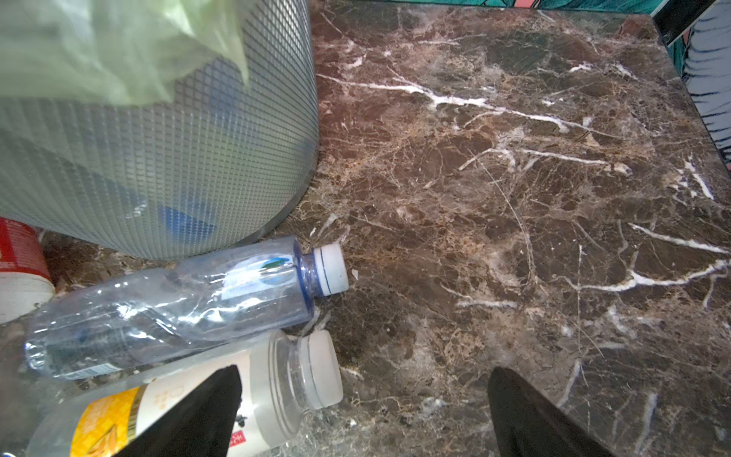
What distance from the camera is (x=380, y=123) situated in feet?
0.850

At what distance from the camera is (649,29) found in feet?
1.038

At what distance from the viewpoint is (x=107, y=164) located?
0.102 m

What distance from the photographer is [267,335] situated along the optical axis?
0.152 metres

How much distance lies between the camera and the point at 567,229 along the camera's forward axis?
22.7 cm

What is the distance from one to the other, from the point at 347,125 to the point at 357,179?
0.059 meters

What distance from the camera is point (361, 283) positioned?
20.7 cm

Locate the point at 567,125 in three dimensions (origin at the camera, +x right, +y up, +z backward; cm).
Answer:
(21.2, 10.7, -26.4)

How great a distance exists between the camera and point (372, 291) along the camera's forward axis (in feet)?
0.672

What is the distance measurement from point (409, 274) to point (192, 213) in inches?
6.15

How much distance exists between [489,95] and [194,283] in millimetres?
315

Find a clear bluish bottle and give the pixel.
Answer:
(178,301)

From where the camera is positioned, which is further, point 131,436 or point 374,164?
point 374,164

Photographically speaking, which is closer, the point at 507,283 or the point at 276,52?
the point at 276,52

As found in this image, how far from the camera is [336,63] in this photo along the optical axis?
28.4 centimetres

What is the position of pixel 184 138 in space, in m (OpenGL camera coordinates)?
(-0.077, 0.040, -0.112)

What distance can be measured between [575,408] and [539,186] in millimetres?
169

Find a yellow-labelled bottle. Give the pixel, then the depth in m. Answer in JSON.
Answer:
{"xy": [277, 380], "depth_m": 0.134}

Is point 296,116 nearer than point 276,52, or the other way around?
point 276,52
